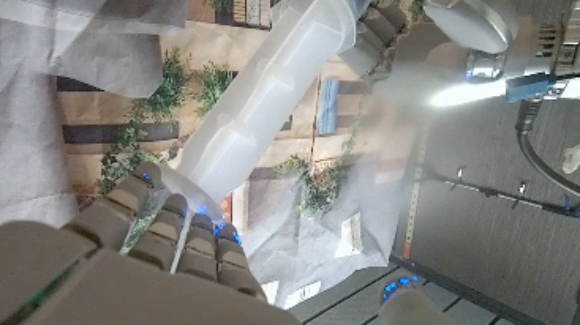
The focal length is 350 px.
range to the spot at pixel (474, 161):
219.6 centimetres
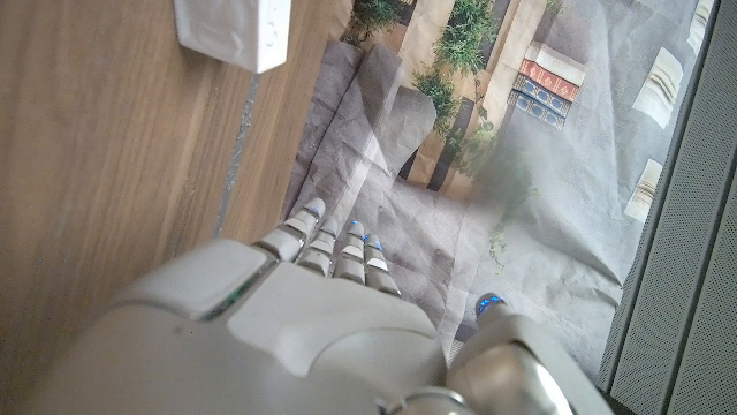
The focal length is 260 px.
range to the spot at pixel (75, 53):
11.6 centimetres
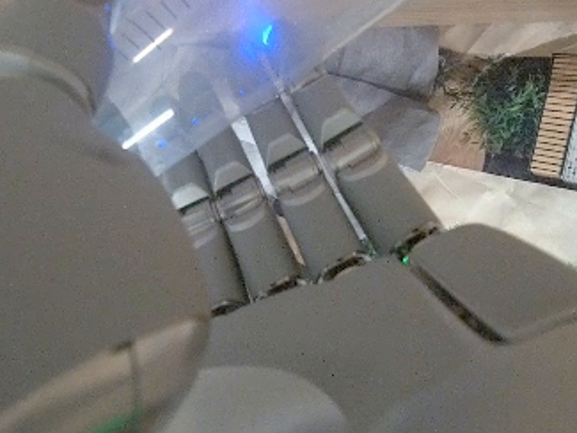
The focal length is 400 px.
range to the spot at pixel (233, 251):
11.7 centimetres
